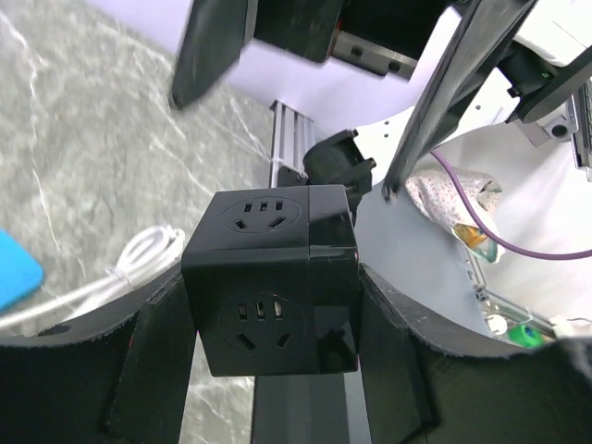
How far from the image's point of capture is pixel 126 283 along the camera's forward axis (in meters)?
0.313

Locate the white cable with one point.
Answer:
(130,264)

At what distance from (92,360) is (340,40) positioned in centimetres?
17.1

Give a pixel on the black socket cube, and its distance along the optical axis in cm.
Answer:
(264, 217), 13.6 cm

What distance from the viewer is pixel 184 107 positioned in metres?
0.139

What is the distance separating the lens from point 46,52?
448 mm

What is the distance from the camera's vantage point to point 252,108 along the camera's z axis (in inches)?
25.78

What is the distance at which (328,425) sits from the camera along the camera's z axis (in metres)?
0.385

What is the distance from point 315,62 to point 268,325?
0.132m

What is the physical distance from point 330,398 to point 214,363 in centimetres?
31.5

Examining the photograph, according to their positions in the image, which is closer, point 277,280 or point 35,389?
point 35,389

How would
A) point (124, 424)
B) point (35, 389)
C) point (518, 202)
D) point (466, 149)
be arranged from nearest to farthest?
point (35, 389)
point (124, 424)
point (466, 149)
point (518, 202)

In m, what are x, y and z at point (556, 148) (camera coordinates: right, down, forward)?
(0.654, -0.190, 0.895)

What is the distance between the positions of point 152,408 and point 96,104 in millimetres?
458

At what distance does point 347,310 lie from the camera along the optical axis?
0.123 metres

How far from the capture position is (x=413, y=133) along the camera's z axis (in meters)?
0.122

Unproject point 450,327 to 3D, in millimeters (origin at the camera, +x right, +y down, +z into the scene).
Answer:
(35, 23, 81)

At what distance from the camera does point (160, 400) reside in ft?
0.323

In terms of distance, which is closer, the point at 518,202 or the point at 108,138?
the point at 108,138
